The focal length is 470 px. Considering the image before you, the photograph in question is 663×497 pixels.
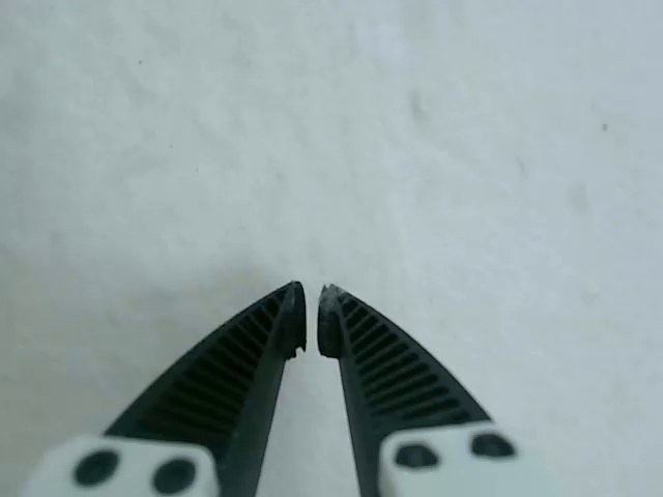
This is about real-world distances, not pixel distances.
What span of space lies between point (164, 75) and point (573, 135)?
0.552 feet

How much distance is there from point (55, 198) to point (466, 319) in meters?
0.152

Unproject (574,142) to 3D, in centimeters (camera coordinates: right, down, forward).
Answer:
(10.0, -4.6, 20.3)

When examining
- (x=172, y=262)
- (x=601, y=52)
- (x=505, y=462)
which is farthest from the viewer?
(x=601, y=52)

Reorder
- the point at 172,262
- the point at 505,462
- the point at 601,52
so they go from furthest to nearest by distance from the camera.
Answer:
the point at 601,52
the point at 172,262
the point at 505,462

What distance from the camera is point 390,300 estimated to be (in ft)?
0.573

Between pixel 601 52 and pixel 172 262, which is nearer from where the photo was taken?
pixel 172 262

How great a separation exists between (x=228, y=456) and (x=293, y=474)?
8.8cm

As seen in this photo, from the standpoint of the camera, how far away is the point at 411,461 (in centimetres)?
7.6

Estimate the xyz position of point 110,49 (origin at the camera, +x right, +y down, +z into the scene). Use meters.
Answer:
(-0.082, -0.071, 0.166)

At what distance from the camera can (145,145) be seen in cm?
16.4

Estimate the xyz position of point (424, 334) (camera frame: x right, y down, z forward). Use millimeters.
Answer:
(31, 32, 176)

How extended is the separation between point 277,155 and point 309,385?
0.084 metres

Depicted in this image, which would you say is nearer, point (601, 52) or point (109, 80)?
point (109, 80)

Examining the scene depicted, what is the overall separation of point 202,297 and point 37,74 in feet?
0.312

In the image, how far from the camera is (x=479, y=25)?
202mm

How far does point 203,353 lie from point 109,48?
0.409ft

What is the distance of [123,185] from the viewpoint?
0.160 meters

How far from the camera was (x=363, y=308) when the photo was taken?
125 millimetres

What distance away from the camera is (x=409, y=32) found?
0.635ft

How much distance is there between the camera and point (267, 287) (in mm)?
166

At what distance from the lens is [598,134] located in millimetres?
206

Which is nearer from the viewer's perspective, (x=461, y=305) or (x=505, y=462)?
(x=505, y=462)
